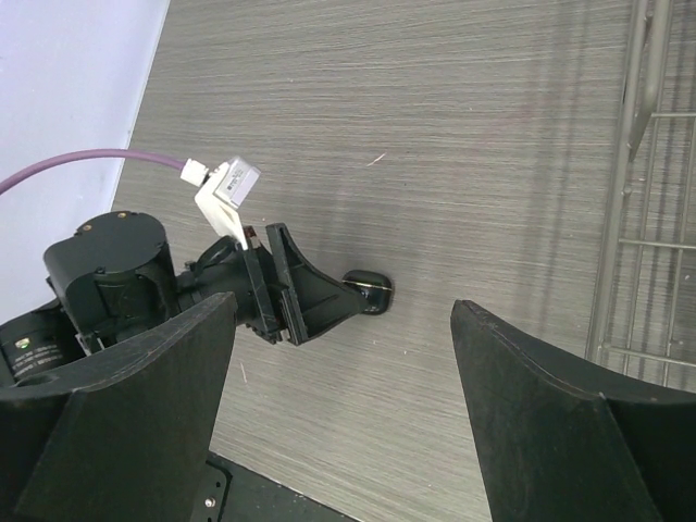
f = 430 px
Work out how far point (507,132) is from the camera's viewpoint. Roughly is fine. ~43 centimetres
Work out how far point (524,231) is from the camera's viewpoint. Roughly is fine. ~40 centimetres
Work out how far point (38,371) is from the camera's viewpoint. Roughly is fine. ~27 centimetres
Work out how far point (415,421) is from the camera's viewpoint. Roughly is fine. ~41 centimetres
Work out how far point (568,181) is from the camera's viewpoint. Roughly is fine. ~40 centimetres
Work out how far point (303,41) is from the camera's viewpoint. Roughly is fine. ~56 centimetres
